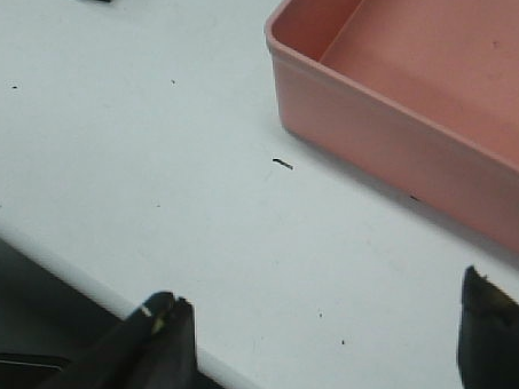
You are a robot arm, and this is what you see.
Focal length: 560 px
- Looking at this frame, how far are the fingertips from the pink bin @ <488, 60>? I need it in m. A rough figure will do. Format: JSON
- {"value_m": 0.37}
